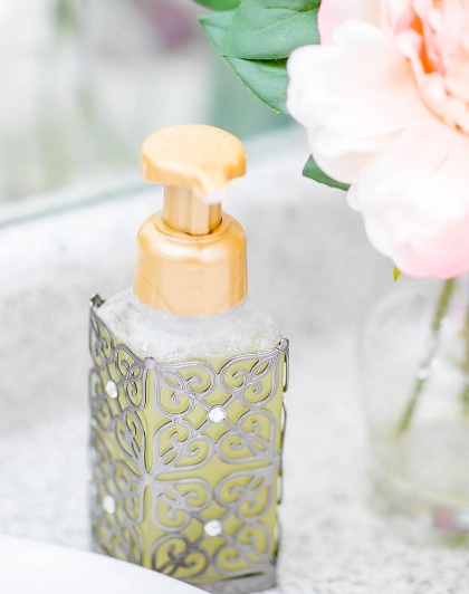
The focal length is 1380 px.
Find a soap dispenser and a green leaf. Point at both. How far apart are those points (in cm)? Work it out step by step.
Soap dispenser: at (190, 386), depth ≈ 49.4 cm
Green leaf: at (251, 69), depth ≈ 48.5 cm
Difference across the image ≈ 11.4 cm
Depth difference = 49.4 - 48.5 = 0.9 cm
Distance = √(difference across the image² + depth difference²) = √(11.4² + 0.9²) = 11.4 cm
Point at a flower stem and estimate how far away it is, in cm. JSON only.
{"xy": [429, 357], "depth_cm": 59.7}
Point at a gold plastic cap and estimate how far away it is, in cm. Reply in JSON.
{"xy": [192, 223], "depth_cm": 47.1}
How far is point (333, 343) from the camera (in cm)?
71.1
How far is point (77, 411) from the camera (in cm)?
64.7
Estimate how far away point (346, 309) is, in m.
0.718
